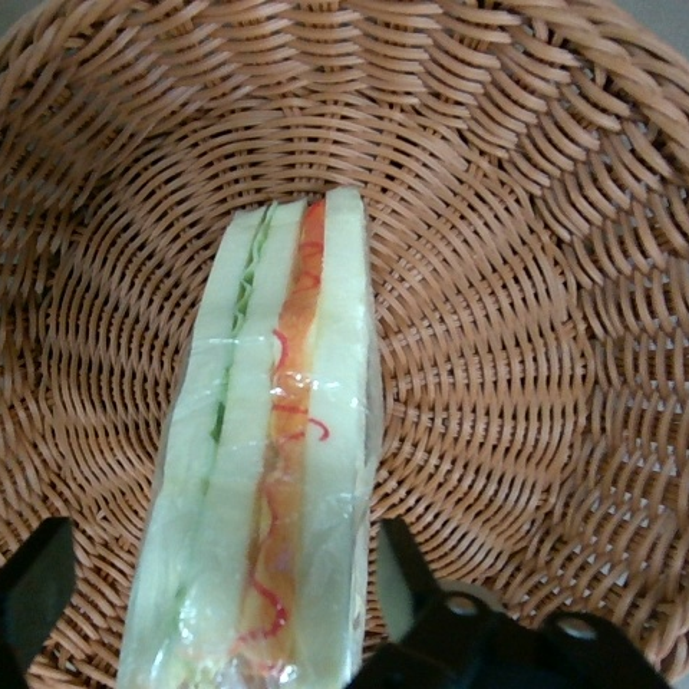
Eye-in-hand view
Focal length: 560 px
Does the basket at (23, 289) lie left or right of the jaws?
Left
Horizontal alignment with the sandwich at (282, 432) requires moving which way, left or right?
Right
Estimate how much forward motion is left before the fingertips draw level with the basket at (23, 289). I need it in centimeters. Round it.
7 cm
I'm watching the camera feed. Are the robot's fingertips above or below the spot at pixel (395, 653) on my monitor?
Above
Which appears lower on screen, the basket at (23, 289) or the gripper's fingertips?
The gripper's fingertips
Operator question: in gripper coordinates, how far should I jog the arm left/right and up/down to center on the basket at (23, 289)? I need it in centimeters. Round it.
Left: 9 cm, up: 7 cm
